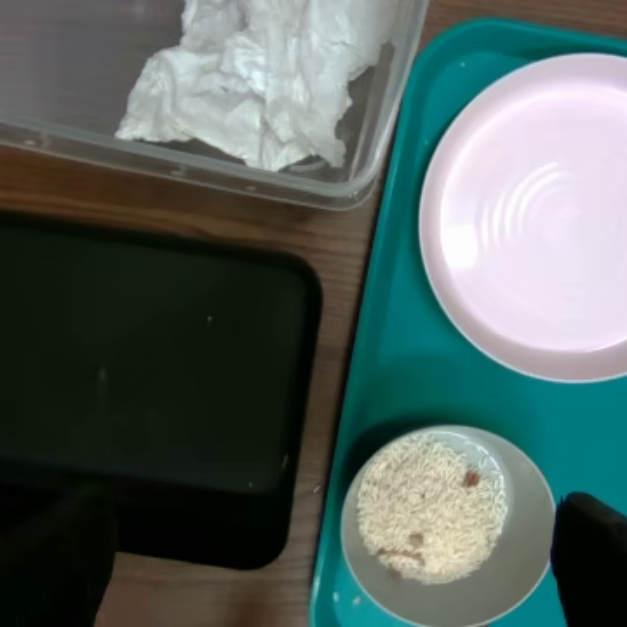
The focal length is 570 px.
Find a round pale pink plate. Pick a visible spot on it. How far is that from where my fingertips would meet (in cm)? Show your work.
Where the fingertips would meet: at (330, 515), depth ≈ 9.5 cm
Round pale pink plate: at (584, 201), depth ≈ 33.4 cm
Ahead = object depth − fingertip depth = 33.4 − 9.5 = 23.9 cm
Right of the fingertips ≈ 14.8 cm
Down from the fingertips ≈ -10.1 cm
Straight-line distance = √(ahead² + right² + down²) = √(23.9² + 14.8² + (-10.1)²) = 29.9 cm
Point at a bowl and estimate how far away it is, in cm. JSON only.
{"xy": [467, 601], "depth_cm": 33.2}
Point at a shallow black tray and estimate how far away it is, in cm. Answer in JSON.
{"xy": [68, 354], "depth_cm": 35.2}
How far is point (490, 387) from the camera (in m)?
0.35
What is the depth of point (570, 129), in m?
0.33
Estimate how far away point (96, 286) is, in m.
0.35
